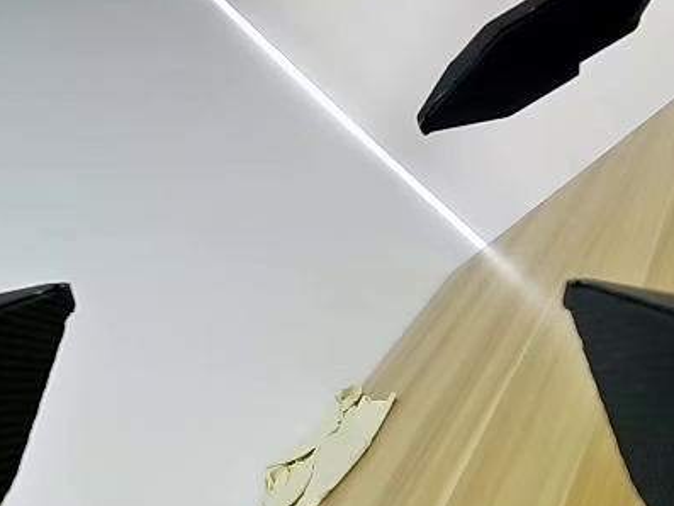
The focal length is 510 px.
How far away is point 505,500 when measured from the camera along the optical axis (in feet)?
1.150

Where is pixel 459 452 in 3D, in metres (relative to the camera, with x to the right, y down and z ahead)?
(0.101, 0.167, 0.445)

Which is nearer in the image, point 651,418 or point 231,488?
point 651,418

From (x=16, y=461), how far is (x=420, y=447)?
475mm

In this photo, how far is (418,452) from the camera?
0.503 metres

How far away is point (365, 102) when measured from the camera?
0.998m

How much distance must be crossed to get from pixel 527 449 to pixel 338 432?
370mm

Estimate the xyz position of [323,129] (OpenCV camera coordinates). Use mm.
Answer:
(-28, -244, 1008)

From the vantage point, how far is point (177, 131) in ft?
2.837

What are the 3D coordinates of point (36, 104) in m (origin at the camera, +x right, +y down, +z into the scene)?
(-0.474, -0.234, 0.773)

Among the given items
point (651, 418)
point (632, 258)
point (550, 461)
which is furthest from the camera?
point (632, 258)

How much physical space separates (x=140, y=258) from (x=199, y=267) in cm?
8.8

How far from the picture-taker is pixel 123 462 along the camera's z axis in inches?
24.54

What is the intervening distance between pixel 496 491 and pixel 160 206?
62.5 centimetres

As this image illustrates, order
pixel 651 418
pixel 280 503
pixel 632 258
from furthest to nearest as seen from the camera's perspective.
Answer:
pixel 280 503 → pixel 632 258 → pixel 651 418

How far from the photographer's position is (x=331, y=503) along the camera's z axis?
566mm

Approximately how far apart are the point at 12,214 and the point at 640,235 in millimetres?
761

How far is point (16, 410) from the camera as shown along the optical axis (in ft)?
0.247

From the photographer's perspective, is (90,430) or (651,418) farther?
(90,430)

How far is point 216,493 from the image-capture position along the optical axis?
65.9 centimetres

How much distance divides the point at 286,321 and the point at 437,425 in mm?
342

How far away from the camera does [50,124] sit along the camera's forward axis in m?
0.769

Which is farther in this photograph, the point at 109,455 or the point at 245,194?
the point at 245,194
